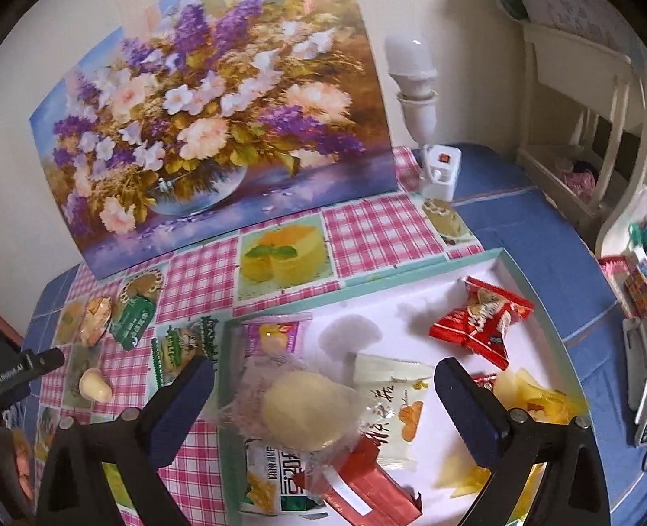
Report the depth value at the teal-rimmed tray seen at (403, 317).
9.3 inches
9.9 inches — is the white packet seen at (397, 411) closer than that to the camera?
yes
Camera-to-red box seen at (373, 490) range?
4.7 inches
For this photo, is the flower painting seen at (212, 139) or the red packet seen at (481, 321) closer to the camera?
the red packet
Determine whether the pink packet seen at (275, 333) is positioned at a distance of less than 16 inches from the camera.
yes
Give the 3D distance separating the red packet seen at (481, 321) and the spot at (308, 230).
9.3 inches
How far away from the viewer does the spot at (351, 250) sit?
12.1 inches
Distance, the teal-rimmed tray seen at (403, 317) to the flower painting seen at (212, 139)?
12.5 inches
